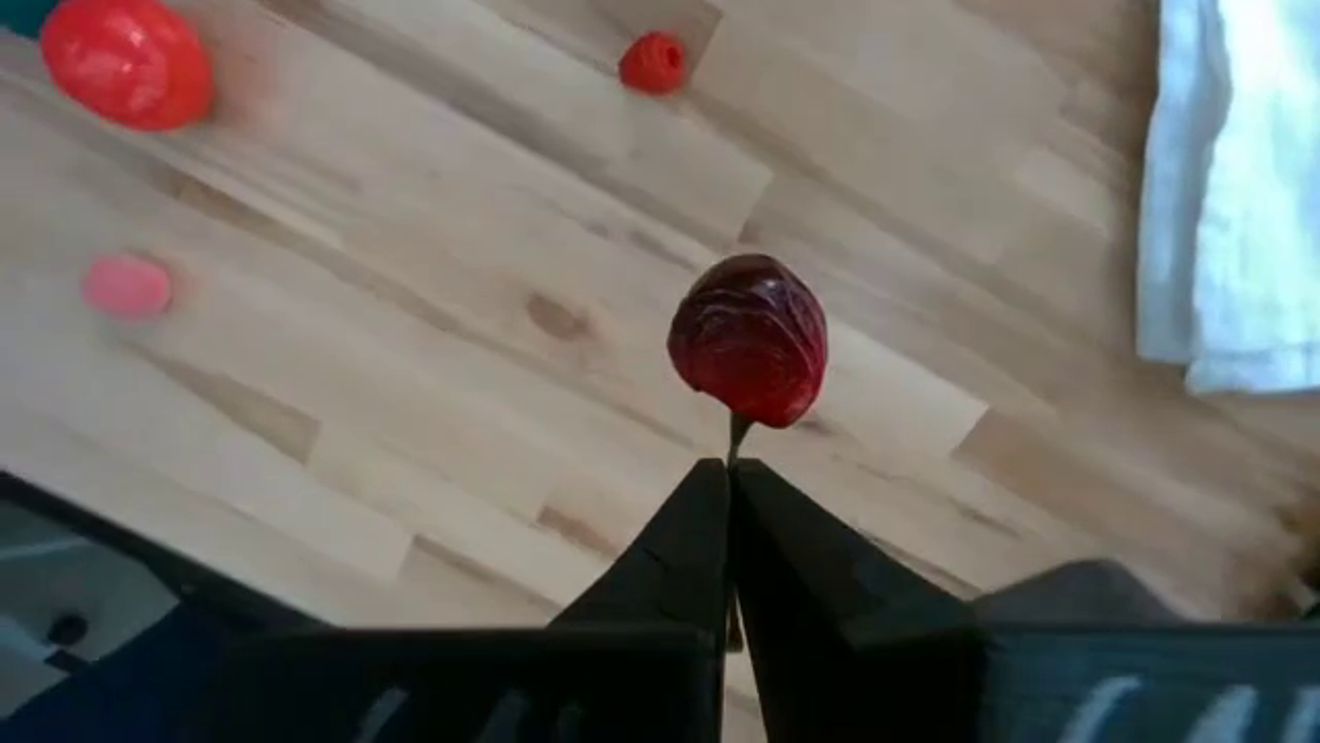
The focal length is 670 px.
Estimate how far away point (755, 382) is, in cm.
10.7
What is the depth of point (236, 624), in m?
0.410
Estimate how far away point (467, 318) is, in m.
0.329
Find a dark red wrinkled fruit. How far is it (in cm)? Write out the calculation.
Location: (747, 339)
Opposite edges: (690, 384), (817, 304)
Apparent span = √((817 − 690)² + (384 − 304)²) = 150 px
Real span ≈ 2.4 cm
Distance = focal length × real span / apparent span = 670 × 2.4 / 150 = 10.7 cm
